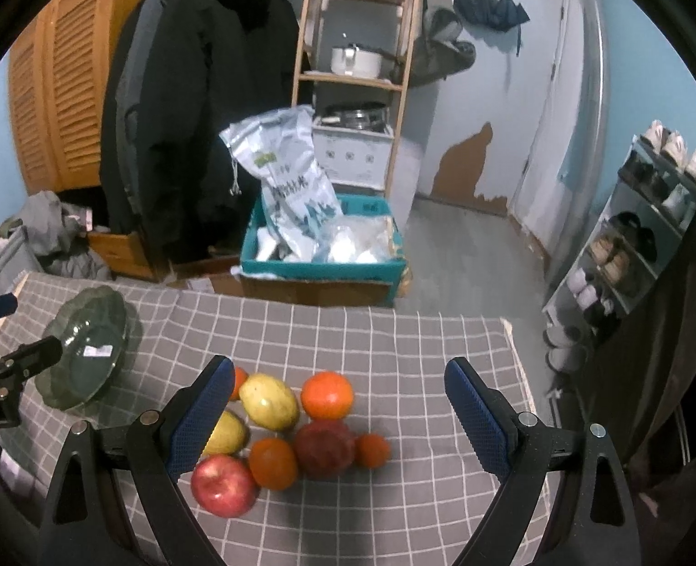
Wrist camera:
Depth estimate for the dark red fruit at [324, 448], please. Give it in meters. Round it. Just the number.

0.25

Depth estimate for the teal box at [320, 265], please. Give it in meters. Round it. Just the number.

0.56

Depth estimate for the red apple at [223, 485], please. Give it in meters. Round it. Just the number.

0.20

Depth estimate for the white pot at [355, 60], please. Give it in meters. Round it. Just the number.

0.58

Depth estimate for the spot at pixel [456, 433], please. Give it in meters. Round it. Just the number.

0.33

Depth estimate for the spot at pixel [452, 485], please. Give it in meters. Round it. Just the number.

0.27

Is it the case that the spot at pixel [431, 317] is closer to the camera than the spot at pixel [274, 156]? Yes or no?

yes

